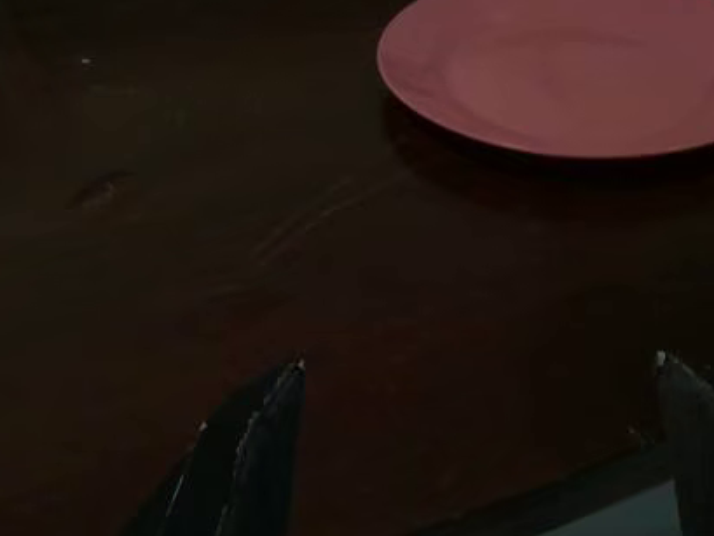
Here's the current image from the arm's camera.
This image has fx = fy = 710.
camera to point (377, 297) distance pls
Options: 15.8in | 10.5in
10.5in

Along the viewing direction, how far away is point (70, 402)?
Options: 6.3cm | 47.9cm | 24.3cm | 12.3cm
24.3cm

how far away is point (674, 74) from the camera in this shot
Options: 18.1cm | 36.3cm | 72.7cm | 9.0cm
36.3cm

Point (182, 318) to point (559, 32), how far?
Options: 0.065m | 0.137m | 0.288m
0.288m

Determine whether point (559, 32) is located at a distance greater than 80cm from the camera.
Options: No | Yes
No

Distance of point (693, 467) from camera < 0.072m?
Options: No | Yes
No

